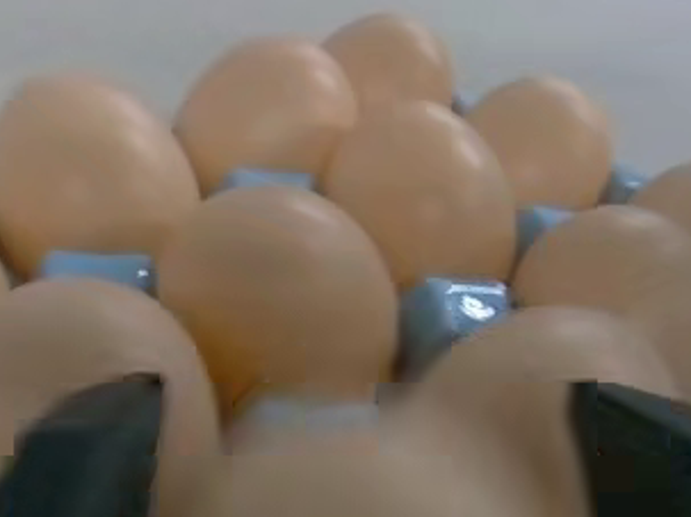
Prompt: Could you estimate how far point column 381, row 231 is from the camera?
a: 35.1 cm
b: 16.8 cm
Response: b: 16.8 cm

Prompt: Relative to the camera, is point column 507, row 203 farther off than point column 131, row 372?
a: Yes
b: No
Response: a: Yes

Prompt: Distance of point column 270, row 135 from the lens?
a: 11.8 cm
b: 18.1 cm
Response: b: 18.1 cm

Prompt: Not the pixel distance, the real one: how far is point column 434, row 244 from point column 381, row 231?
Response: 1.0 cm

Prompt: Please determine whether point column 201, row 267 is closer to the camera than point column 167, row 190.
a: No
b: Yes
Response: b: Yes

